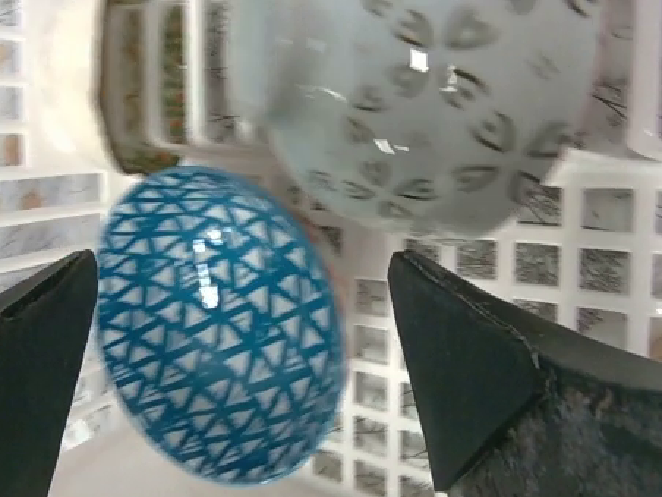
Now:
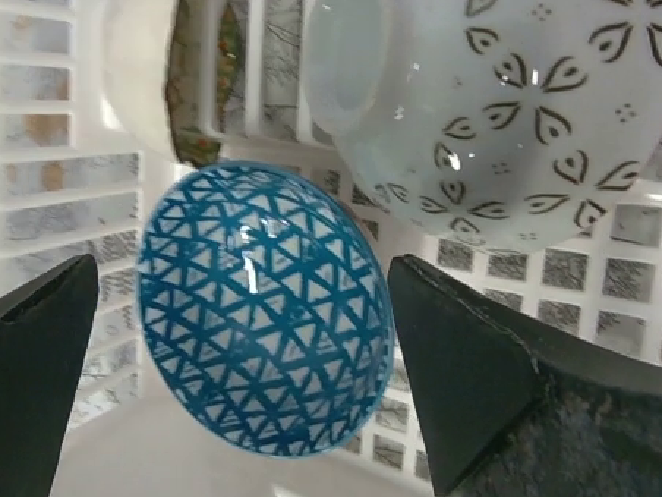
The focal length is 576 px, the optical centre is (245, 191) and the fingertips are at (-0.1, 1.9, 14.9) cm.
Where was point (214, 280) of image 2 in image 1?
[178, 299]
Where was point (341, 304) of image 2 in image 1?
[306, 317]
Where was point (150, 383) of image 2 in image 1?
[118, 413]
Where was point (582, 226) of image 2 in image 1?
[522, 203]
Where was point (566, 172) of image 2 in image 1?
[488, 139]
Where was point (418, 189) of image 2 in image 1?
[340, 174]
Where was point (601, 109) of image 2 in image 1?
[517, 65]
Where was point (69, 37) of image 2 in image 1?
[19, 56]
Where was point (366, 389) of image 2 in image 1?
[324, 403]
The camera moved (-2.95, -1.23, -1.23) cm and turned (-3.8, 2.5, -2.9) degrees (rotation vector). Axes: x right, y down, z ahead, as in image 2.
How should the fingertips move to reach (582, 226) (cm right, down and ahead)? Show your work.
Same point in image 1: (522, 203)
Lens distortion: small
With the camera's turn undone = (522, 203) rotated by (3.8, -2.5, 2.9) degrees = (492, 178)
Disparity in x = 492 - 582 = -90 px
Pixels from centre = 492 - 245 = 247 px
Depth = (focal length * move right - pixels from centre * move ahead) / disparity = (576 * (-2.95) - 247 * (-1.23)) / (-90) = (-1699.2 - (-303.81)) / (-90) = -1395.39 / (-90) = 15.5 cm
Right of the camera = (x - centre x) * depth / focal length = (582 - 245) * 15.5 / 576 = 9.1 cm
Down from the camera = (y - centre y) * depth / focal length = (226 - 191) * 15.5 / 576 = 0.9 cm
From the fingertips = (right, down, depth) - fingertips = (9.1, 0.9, 15.5) - (-0.1, 1.9, 14.9) = (9.2, -1.0, 0.6) cm
Between the fingers? no
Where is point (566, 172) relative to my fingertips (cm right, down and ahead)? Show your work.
Same point in image 1: (488, 139)
Lens distortion: small
With the camera's turn undone = (488, 139) rotated by (3.8, -2.5, 2.9) degrees = (464, 113)
Disparity in x = 464 - 566 = -102 px
Pixels from centre = 464 - 245 = 219 px
Depth = (focal length * move right - pixels from centre * move ahead) / disparity = (576 * (-2.95) - 219 * (-1.23)) / (-102) = (-1699.2 - (-269.37)) / (-102) = -1429.83 / (-102) = 14.0 cm
Right of the camera = (x - centre x) * depth / focal length = (566 - 245) * 14.0 / 576 = 7.8 cm
Down from the camera = (y - centre y) * depth / focal length = (172 - 191) * 14.0 / 576 = -0.5 cm
From the fingertips = (right, down, depth) - fingertips = (7.8, -0.5, 14.0) - (-0.1, 1.9, 14.9) = (7.9, -2.4, -0.9) cm
Between the fingers? no
